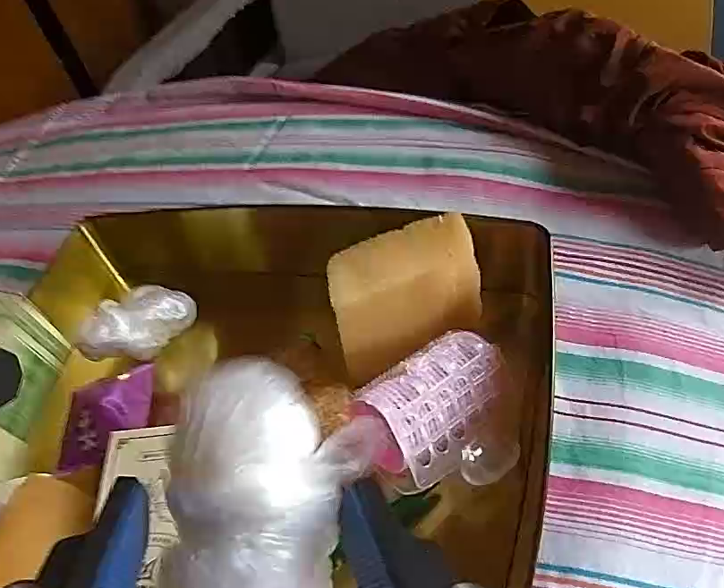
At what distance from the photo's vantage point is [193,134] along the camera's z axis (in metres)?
0.46

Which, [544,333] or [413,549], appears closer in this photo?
[413,549]

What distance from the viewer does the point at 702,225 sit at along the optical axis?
276 millimetres

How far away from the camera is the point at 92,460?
230 mm

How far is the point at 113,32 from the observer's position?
113.2 cm

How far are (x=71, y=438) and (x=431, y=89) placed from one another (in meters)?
0.40

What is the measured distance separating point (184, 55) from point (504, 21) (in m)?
0.45

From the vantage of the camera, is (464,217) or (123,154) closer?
(464,217)

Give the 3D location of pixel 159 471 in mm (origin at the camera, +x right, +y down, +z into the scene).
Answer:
(-75, 67, 190)

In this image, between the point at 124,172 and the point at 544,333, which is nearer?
the point at 544,333

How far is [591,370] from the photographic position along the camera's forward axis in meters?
0.25

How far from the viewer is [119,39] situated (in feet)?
3.80

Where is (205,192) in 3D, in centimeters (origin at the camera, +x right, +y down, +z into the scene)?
(-11.5, -7.7, 39.6)

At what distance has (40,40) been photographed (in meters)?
0.94

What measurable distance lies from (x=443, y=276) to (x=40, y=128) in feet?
1.88

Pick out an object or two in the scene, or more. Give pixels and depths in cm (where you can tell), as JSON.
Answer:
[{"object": "purple packet", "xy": [110, 418]}, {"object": "pink hair roller", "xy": [437, 409], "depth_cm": 20.4}, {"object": "small clear bag", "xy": [137, 324]}, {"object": "tan sponge block", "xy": [405, 293], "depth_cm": 23.1}]

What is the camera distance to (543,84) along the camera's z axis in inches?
14.13

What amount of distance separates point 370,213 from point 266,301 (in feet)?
0.27
